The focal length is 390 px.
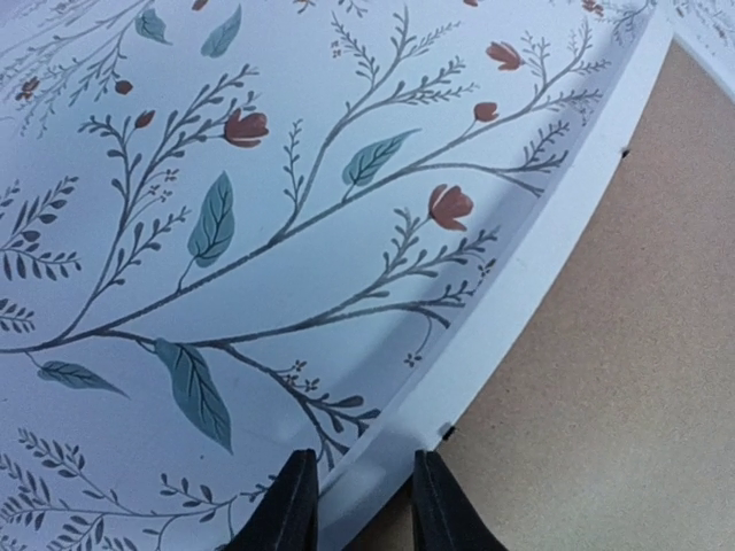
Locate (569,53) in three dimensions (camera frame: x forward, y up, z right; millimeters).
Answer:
(139, 96, 91)

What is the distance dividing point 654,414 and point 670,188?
3.67 inches

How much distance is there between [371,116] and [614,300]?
4.22 inches

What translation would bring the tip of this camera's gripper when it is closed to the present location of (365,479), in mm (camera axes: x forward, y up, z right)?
(1, -4, 0)

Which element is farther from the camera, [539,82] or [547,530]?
[539,82]

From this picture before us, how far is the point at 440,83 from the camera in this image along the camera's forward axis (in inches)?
5.17

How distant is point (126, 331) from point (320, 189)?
7.8cm

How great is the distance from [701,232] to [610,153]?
6.6 cm

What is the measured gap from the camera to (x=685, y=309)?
4.72 inches

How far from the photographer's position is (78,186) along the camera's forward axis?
0.118 meters

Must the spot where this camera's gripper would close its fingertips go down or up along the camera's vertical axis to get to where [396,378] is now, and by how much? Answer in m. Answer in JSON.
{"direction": "up", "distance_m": 0.020}

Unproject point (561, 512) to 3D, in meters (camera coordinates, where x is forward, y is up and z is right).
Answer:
(0.105, -0.083, 0.067)

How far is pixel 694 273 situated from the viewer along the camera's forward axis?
123 mm

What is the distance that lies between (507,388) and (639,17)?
8.43 inches

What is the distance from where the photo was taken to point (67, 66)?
129mm

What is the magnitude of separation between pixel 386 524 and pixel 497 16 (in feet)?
0.652

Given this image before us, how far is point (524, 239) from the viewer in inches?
4.26

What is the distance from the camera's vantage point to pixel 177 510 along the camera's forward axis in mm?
100

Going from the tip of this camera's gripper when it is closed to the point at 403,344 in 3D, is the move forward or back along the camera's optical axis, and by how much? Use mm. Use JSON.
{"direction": "forward", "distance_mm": 20}

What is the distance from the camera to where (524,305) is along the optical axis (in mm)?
106

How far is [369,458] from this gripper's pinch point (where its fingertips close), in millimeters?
3

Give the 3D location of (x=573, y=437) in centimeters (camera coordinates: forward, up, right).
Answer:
(11.0, -5.6, 7.0)

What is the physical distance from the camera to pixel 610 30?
0.477ft

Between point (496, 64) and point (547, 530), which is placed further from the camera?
point (496, 64)
